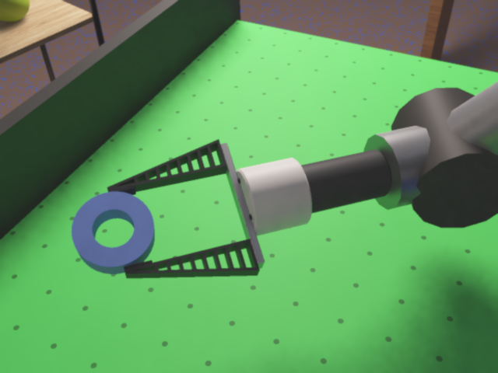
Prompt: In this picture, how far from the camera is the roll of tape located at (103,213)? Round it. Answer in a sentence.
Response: The distance between the camera and the roll of tape located at (103,213) comes out to 17 inches.

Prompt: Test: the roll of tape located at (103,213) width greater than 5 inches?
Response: No.

